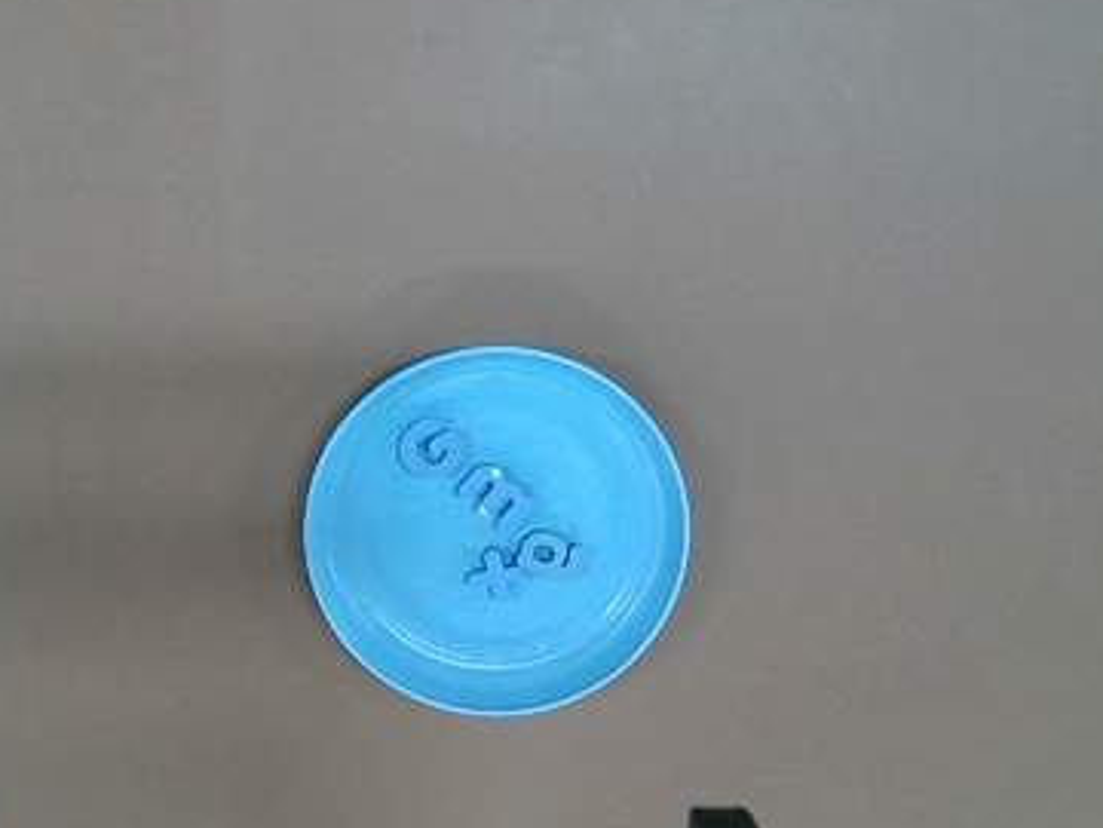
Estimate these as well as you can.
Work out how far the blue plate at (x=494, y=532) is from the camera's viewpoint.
Approximately 0.627 metres.
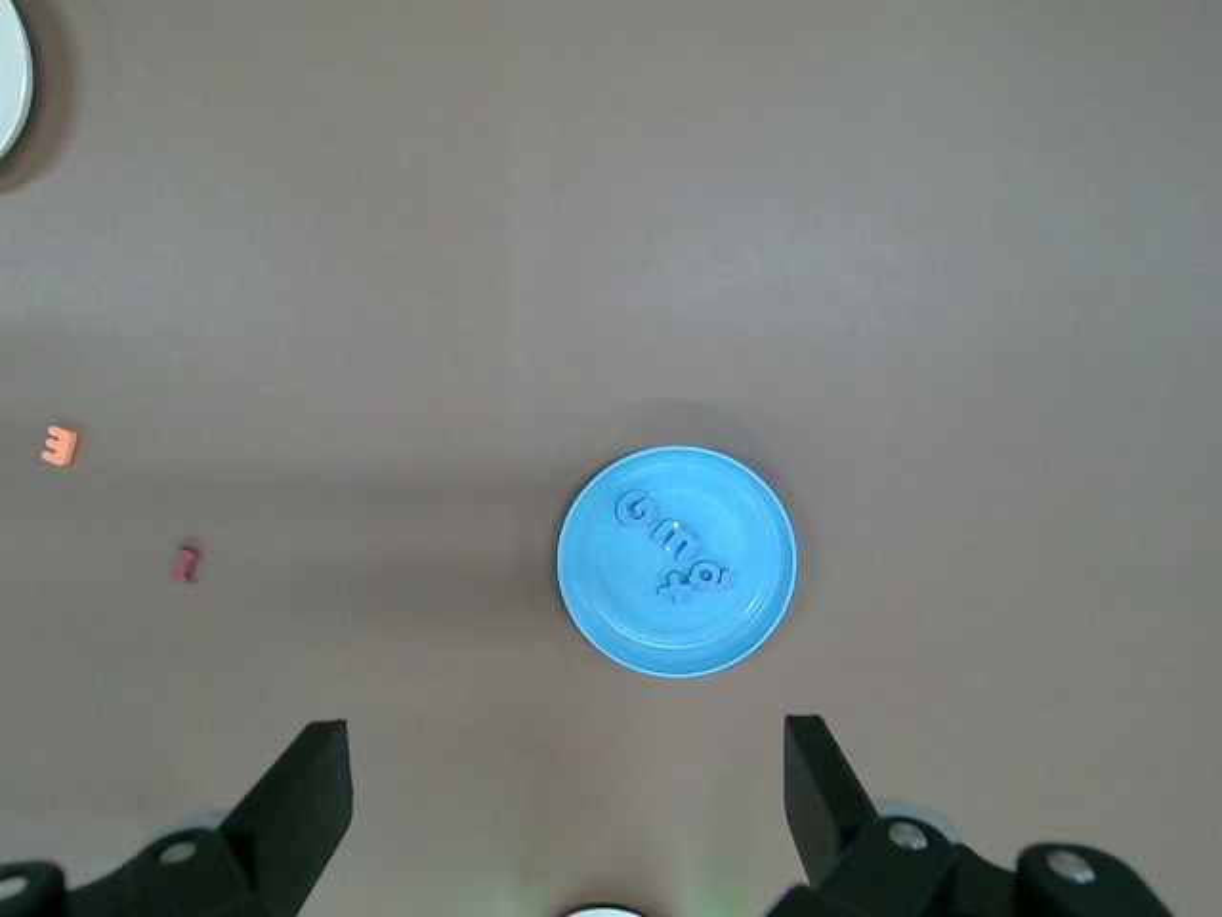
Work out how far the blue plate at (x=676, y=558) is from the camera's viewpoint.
Approximately 0.630 metres.
